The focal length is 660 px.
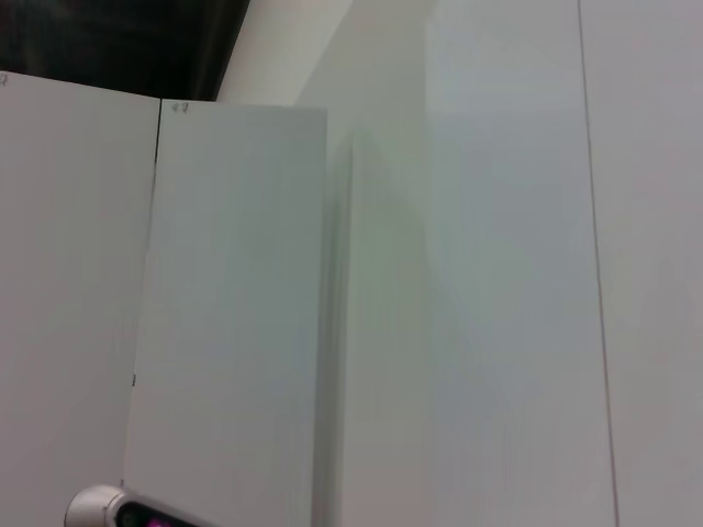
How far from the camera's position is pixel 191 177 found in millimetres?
1287

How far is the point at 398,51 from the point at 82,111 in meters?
0.65

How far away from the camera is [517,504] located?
0.66m

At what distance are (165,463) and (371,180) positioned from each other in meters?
0.63

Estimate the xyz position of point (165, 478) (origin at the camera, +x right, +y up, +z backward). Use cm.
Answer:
(-34.9, -38.4, -120.8)

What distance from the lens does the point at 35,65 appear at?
3793mm

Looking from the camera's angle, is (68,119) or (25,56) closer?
(68,119)

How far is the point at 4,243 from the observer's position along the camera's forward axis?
1.21 meters

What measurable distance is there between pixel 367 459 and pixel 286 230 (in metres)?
0.47

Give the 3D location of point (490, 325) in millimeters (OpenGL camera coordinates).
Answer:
(144, -66, -731)

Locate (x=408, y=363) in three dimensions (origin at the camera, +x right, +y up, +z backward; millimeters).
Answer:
(67, -135, -910)

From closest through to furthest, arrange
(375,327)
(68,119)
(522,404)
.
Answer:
(522,404)
(375,327)
(68,119)

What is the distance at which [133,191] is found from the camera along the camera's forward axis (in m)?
1.27

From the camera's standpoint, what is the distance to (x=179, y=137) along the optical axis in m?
1.30

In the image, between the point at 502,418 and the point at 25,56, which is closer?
the point at 502,418

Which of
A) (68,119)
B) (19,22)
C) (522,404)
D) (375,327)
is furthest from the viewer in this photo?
(19,22)

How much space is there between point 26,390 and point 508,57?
3.229 feet

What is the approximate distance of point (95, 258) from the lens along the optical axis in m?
1.24

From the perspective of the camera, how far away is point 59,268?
48.24 inches

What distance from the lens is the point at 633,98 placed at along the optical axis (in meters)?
0.56

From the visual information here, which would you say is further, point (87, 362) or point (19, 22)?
point (19, 22)

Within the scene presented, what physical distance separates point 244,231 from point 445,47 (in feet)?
1.85

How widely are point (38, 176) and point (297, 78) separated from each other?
623 mm
